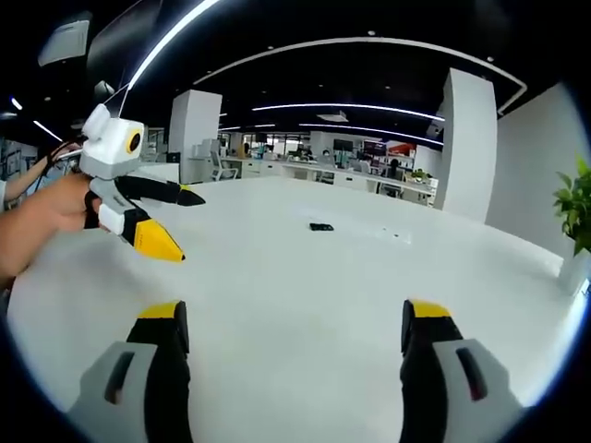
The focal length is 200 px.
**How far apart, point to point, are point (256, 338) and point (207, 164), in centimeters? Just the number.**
403.3

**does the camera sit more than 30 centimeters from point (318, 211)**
yes

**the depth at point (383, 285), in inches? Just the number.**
7.8

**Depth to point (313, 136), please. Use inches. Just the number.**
185.5

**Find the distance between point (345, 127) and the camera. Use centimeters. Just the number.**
481.2

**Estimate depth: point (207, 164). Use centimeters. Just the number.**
355.4

